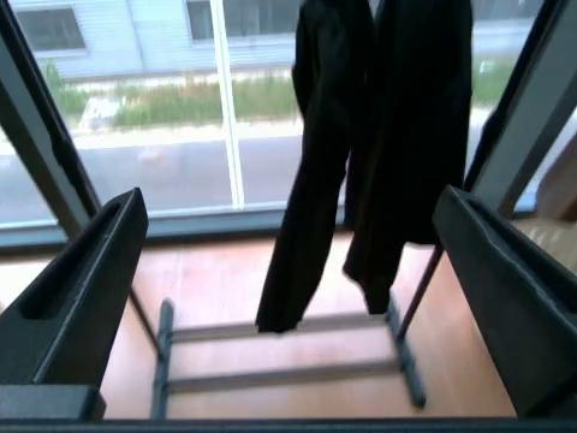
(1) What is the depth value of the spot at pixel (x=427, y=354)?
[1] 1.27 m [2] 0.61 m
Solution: [1] 1.27 m
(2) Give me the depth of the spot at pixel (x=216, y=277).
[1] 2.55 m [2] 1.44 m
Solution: [2] 1.44 m
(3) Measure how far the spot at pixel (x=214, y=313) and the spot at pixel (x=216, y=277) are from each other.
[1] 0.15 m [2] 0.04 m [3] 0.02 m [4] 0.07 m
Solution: [1] 0.15 m
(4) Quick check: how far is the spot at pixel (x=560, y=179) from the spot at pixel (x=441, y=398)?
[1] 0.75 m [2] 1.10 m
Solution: [1] 0.75 m
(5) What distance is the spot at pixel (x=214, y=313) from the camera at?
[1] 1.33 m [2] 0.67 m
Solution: [1] 1.33 m
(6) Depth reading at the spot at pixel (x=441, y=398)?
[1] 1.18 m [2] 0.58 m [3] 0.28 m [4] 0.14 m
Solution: [1] 1.18 m
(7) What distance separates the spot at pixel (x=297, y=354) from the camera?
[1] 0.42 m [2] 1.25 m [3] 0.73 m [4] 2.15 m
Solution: [2] 1.25 m
